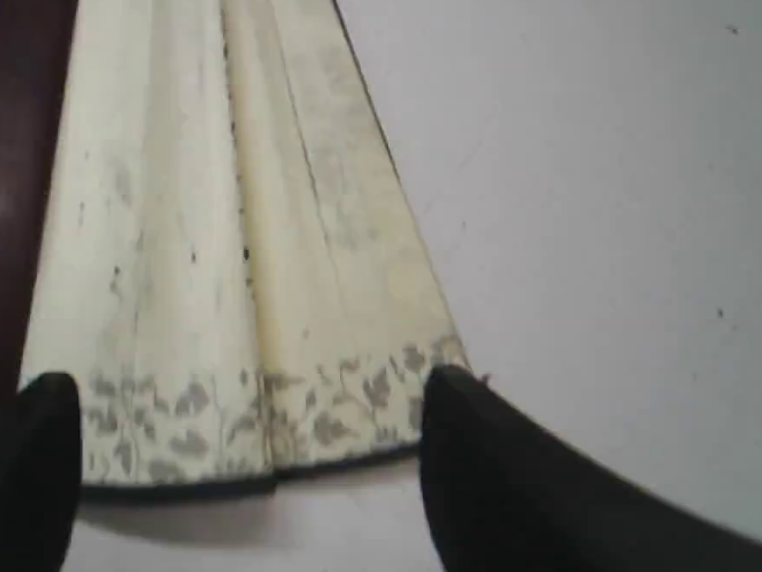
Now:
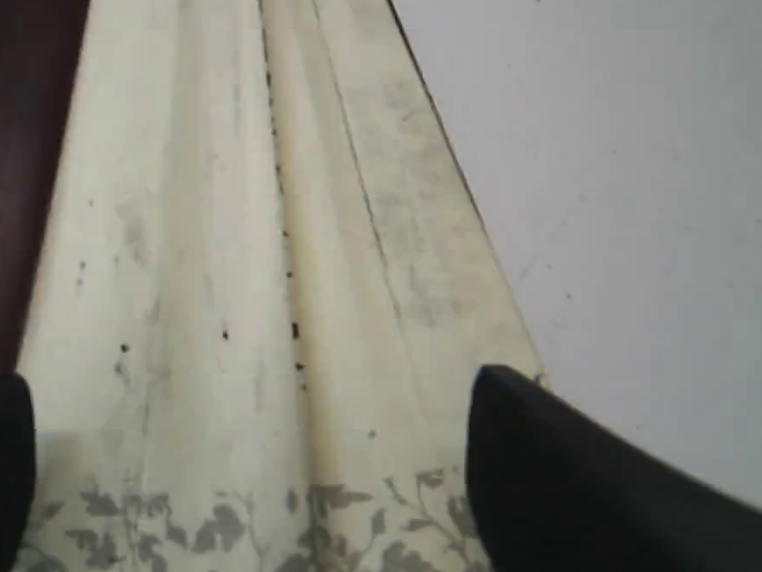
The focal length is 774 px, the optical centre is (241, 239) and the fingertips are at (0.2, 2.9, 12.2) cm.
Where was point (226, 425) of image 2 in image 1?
[194, 325]
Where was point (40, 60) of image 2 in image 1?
[40, 32]
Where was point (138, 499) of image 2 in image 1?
[132, 382]
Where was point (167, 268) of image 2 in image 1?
[148, 208]
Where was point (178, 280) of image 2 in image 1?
[157, 217]
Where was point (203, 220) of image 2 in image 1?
[175, 165]
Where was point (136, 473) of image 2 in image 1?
[129, 363]
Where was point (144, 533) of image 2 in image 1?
[137, 406]
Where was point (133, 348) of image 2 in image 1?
[123, 270]
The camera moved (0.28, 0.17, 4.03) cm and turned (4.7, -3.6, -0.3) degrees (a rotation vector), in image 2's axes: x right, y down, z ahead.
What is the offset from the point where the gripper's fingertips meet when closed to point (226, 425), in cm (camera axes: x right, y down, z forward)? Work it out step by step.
Same point in image 1: (194, 325)
Lens distortion: small
Corrected for the turn = (194, 325) rotated by (-4.7, 3.6, 0.3) degrees = (242, 390)
Shift in y = 390 - 425 = -35 px
Pixels from centre = 390 - 239 = 151 px
Depth = (focal length * move down - pixels from centre * move ahead) / shift = (774 * 0.17 - 151 * 4.03) / (-35) = (131.58 - 608.53) / (-35) = -476.95 / (-35) = 13.6 cm
Right of the camera = (x - centre x) * depth / focal length = (226 - 241) * 13.6 / 774 = -0.3 cm
Down from the camera = (y - centre y) * depth / focal length = (425 - 239) * 13.6 / 774 = 3.3 cm
From the fingertips = (right, down, depth) - fingertips = (-0.3, 3.3, 13.6) - (0.2, 2.9, 12.2) = (-0.5, 0.4, 1.4) cm
Between the fingers? maybe
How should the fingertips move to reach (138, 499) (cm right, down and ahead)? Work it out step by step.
Same point in image 1: (132, 382)
Lens distortion: small
Corrected for the turn = (132, 382) rotated by (-4.7, 3.6, 0.3) degrees = (179, 447)
Shift in y = 447 - 499 = -52 px
Pixels from centre = 447 - 239 = 208 px
Depth = (focal length * move down - pixels from centre * move ahead) / shift = (774 * 0.17 - 208 * 4.03) / (-52) = (131.58 - 838.24) / (-52) = -706.66 / (-52) = 13.6 cm
Right of the camera = (x - centre x) * depth / focal length = (138 - 241) * 13.6 / 774 = -1.8 cm
Down from the camera = (y - centre y) * depth / focal length = (499 - 239) * 13.6 / 774 = 4.6 cm
From the fingertips = (right, down, depth) - fingertips = (-1.8, 4.6, 13.6) - (0.2, 2.9, 12.2) = (-2.0, 1.7, 1.4) cm
Between the fingers? no
